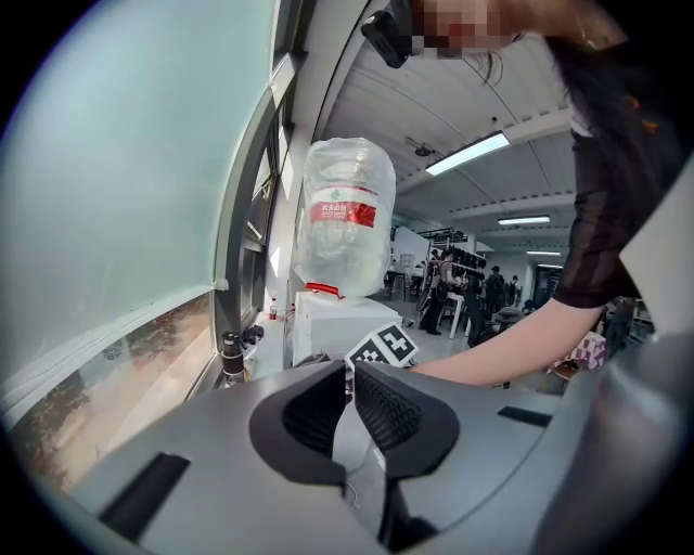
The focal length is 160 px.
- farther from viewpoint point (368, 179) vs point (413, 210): point (413, 210)
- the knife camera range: knife not visible
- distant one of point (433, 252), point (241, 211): point (433, 252)
